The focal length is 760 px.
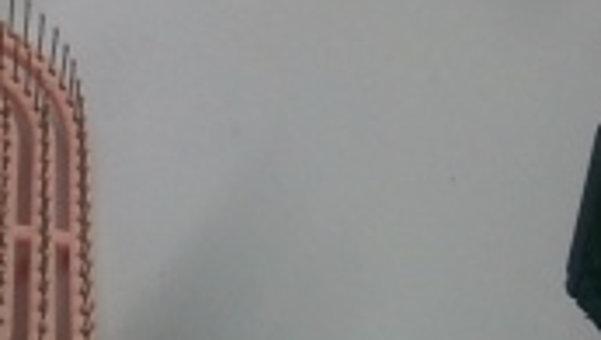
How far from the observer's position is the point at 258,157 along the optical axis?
22.5 centimetres

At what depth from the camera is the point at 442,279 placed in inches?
8.75

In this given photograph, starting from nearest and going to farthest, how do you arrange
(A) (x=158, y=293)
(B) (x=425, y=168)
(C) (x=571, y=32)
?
(A) (x=158, y=293) → (B) (x=425, y=168) → (C) (x=571, y=32)

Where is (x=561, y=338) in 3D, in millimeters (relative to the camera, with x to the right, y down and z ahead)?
(67, 44, 224)

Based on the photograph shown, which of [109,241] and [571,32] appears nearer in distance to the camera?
[109,241]

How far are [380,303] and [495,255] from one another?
0.135ft

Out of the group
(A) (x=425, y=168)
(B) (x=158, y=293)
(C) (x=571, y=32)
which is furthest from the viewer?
(C) (x=571, y=32)

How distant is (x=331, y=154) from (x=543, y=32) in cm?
10.8

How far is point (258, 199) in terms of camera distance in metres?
0.217

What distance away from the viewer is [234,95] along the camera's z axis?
23.5 centimetres

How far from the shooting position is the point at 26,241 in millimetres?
177

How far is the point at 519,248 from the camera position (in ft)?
0.775

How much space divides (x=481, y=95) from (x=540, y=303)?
7.2 centimetres

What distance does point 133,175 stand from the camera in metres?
0.208

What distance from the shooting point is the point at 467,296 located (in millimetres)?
222

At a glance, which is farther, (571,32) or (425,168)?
(571,32)

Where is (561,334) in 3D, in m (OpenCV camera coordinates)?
(0.067, 0.043, 0.224)

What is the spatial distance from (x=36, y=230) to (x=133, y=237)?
0.028 m

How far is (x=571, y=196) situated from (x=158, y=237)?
0.427ft

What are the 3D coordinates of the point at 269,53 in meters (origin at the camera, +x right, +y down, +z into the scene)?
(-0.011, -0.038, 0.249)

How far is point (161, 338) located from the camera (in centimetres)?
18.6

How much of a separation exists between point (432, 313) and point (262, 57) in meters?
0.093
